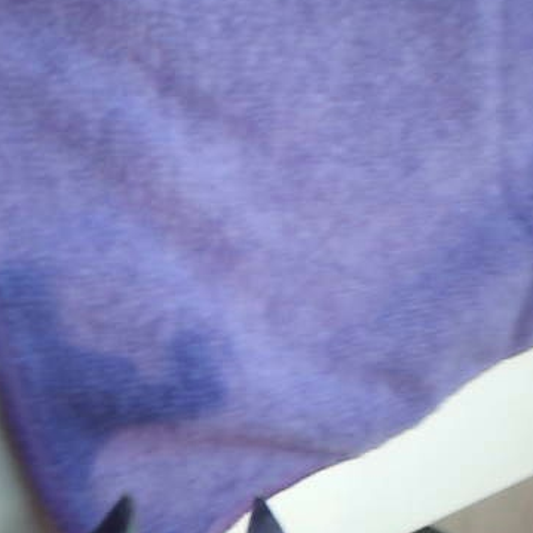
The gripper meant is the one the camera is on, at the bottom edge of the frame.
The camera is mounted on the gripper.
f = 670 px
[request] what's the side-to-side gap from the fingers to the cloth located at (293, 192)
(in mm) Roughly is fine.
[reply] 17 to the right
